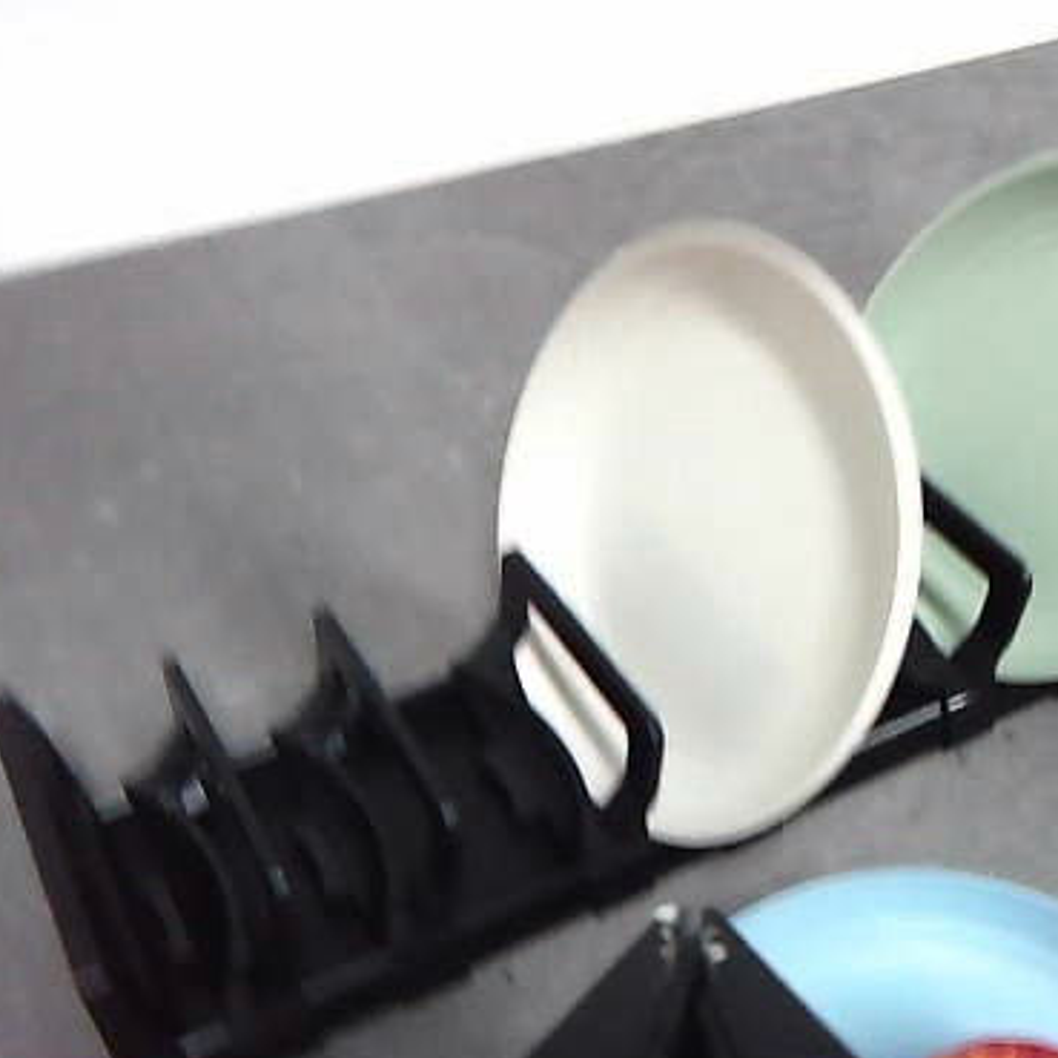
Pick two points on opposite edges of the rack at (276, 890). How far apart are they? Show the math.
True size ≈ 17.8 cm
Edge pixels: (55, 913), (651, 715)
Size in pixels = √((651 − 55)² + (913 − 715)²) = 628 px
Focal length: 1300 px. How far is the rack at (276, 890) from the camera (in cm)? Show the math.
Distance from the camera = focal length × true size ÷ size in pixels = 1300 × 17.8 ÷ 628 = 36.8 cm
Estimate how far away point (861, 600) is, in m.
0.392
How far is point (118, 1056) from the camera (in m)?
0.365
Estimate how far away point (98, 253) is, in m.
0.739
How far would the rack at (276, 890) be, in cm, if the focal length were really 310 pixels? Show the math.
Distance from the camera = focal length × true size ÷ size in pixels = 310 × 17.8 ÷ 628 = 8.8 cm
